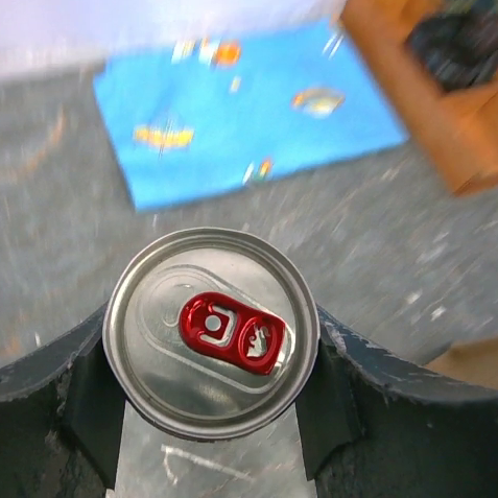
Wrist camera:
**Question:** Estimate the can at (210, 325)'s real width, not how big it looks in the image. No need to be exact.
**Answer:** approx. 50 mm

